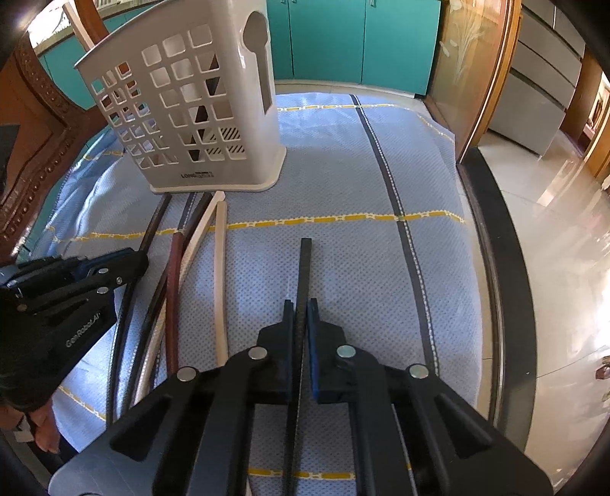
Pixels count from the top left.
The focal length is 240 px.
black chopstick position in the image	<305, 263>
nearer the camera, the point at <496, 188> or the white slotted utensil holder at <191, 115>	The white slotted utensil holder at <191, 115>
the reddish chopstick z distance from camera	141 millimetres
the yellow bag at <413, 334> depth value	Yellow bag not visible
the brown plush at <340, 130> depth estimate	Can't see any brown plush
